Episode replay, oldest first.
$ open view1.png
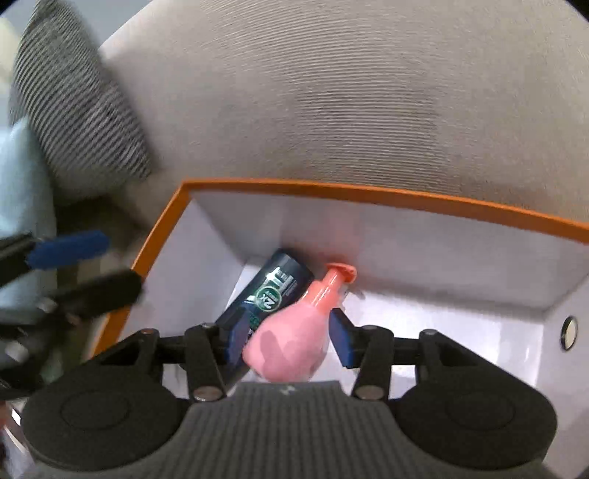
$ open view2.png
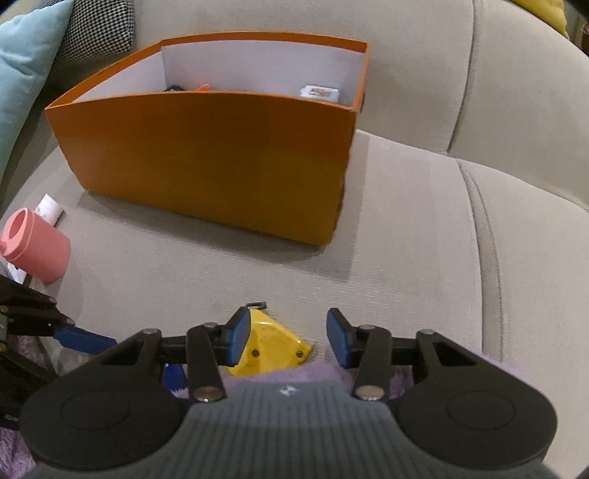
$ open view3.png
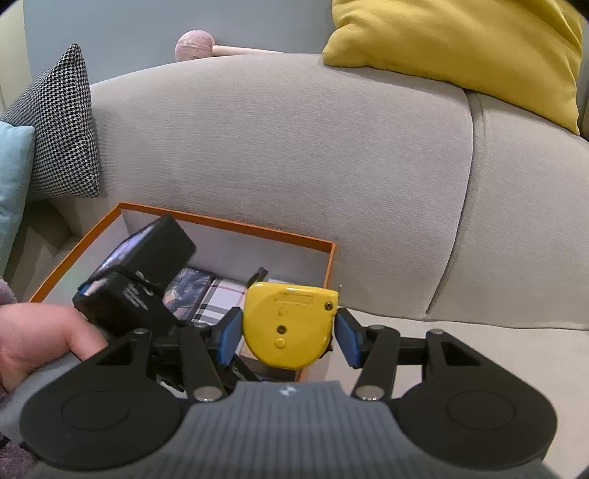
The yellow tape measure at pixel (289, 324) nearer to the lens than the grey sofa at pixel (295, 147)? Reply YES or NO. YES.
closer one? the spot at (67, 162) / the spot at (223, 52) spot at (67, 162)
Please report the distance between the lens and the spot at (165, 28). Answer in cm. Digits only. 37.0
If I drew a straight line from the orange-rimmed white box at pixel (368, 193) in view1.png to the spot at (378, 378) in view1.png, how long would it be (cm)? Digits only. 10.9
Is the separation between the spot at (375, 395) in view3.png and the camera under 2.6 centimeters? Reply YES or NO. NO.
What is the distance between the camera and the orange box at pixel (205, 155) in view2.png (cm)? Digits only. 16.9
